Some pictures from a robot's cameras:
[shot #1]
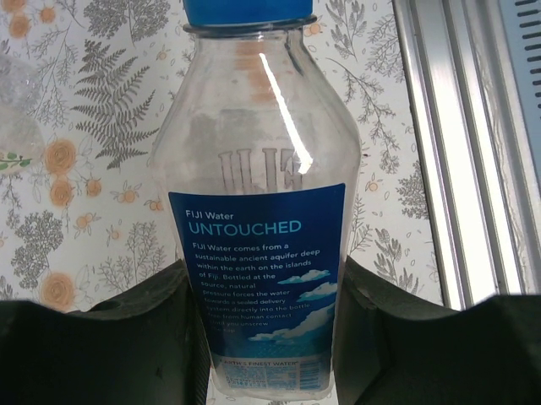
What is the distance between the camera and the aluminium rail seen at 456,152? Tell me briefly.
About 29.9cm from the camera.

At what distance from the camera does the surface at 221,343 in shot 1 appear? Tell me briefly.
Looks like 10.2cm.

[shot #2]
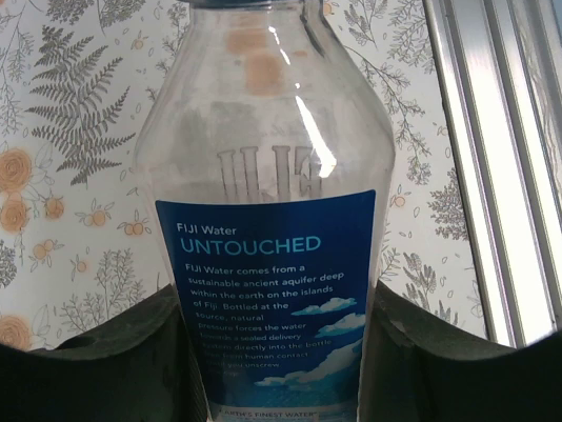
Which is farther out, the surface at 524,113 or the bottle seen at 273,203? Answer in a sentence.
The surface at 524,113 is further.

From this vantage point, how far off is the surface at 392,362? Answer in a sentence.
I'd estimate 7.6cm.

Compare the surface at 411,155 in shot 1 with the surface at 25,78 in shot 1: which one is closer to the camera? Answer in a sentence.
Pretty sure it's the surface at 411,155 in shot 1.

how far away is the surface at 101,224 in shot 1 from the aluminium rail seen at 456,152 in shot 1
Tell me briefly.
Close to 35.8cm.

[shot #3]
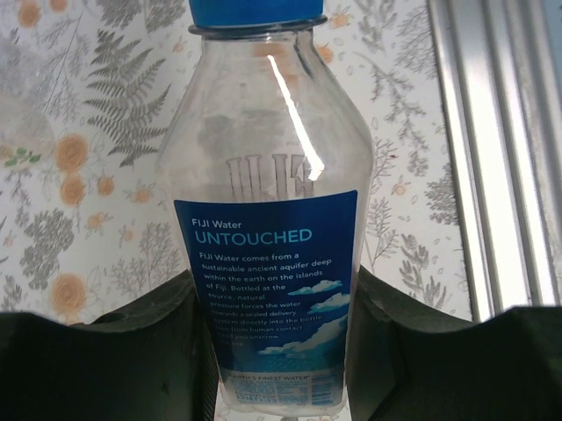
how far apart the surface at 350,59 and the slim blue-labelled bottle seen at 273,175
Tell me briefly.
Roughly 29.0cm.

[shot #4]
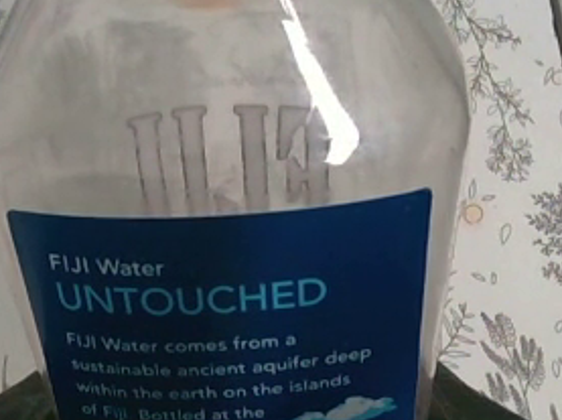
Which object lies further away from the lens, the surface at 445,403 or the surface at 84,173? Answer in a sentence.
That's the surface at 445,403.

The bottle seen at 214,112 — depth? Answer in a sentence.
I'd estimate 7.2cm.

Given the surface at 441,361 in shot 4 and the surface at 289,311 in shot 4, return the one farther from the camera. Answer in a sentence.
That would be the surface at 441,361 in shot 4.

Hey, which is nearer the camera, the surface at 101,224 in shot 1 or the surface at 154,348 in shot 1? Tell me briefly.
Looks like the surface at 154,348 in shot 1.

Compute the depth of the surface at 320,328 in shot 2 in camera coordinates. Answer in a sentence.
It's about 8.8cm away.

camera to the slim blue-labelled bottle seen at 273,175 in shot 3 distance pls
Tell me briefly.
Estimated at 7.3cm.

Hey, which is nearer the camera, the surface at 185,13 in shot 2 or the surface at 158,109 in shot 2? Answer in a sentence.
The nearer one is the surface at 158,109 in shot 2.

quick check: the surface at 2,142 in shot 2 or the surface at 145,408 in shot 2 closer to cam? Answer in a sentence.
The nearer one is the surface at 145,408 in shot 2.

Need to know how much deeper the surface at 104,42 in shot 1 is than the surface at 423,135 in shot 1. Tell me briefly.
About 6.6cm.

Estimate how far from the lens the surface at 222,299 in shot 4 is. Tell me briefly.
7.6cm, roughly.

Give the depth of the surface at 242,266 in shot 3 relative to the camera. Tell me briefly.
Depth: 8.1cm.

